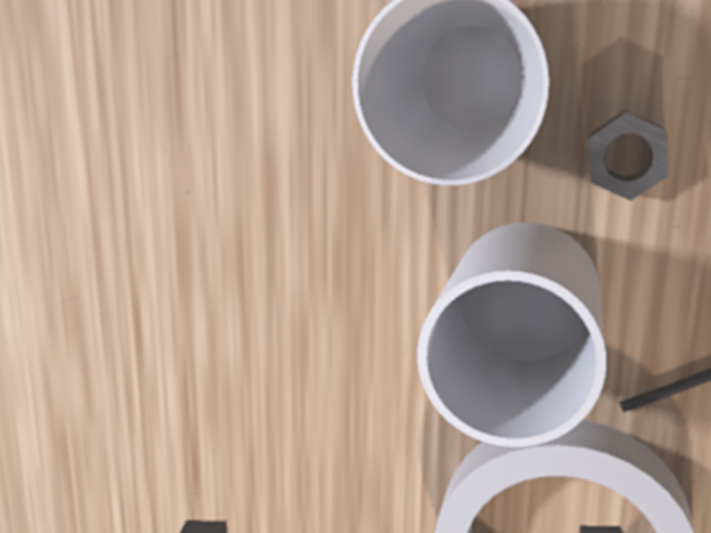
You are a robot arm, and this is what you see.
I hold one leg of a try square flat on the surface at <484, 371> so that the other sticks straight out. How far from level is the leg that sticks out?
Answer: about 0°
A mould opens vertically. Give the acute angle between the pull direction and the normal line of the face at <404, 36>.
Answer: about 78°
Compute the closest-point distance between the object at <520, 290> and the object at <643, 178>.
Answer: about 2.2 cm
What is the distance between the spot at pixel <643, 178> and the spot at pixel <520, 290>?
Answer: about 6.0 cm
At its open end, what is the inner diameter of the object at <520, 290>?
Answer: about 5.1 cm
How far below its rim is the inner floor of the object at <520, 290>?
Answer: about 6.4 cm
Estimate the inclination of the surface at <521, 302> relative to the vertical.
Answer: about 90°
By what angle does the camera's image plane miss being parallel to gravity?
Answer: about 69°
